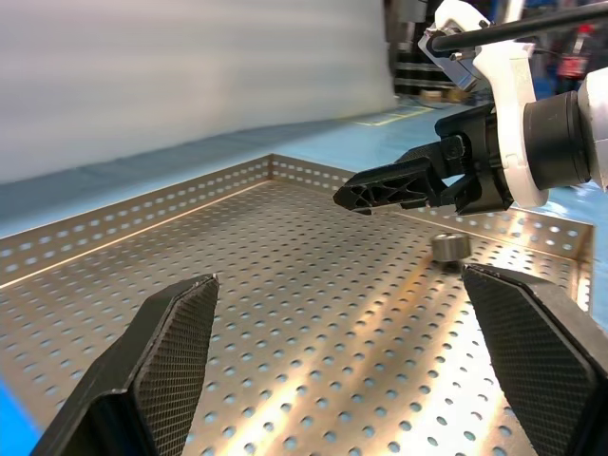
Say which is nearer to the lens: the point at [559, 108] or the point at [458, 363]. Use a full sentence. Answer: Looking at the point at [559, 108] and the point at [458, 363], what sits nearer the lens is the point at [559, 108].
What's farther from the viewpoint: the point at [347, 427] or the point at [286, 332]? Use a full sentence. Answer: Measured from the camera, the farther of the point at [347, 427] and the point at [286, 332] is the point at [286, 332].
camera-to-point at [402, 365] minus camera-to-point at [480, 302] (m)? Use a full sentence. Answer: The distance from the camera to the point at [402, 365] minus the distance to the point at [480, 302] comes out to 0.15 m.
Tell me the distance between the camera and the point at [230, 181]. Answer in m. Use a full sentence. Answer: From where the picture was taken, the point at [230, 181] is about 0.50 m away.
